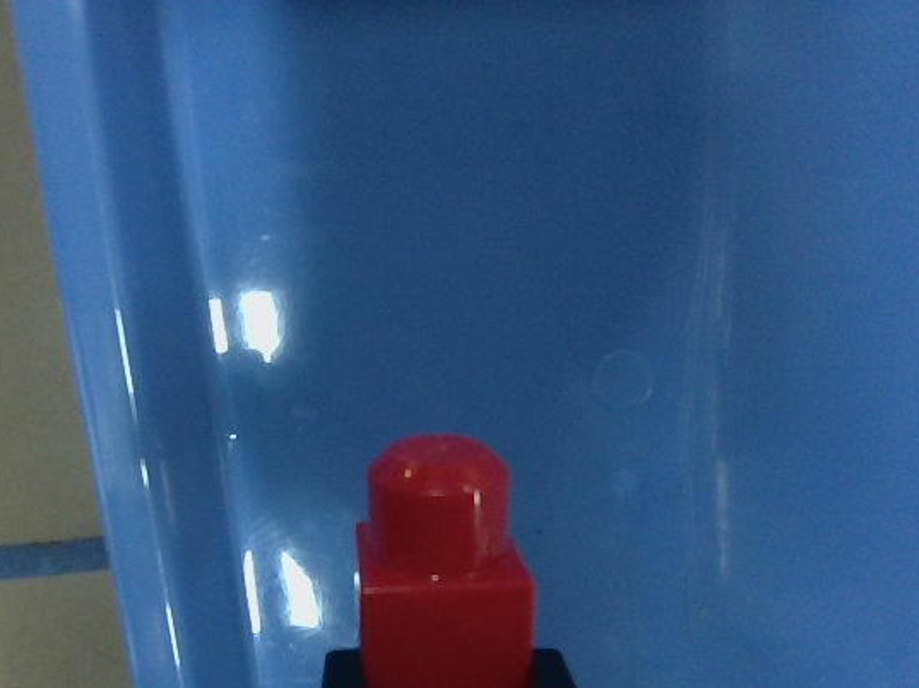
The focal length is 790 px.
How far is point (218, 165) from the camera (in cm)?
19.0
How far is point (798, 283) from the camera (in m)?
0.208
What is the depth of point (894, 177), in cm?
20.3
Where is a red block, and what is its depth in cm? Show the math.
Position in the image: (447, 582)
Edges: (361, 611), (532, 606)
Size in pixels = √((532 − 361)² + (611 − 606)²) = 171 px
Physical size ≈ 3.0 cm
Depth = focal length × physical size / size in pixels = 790 × 3.0 / 171 = 13.9 cm
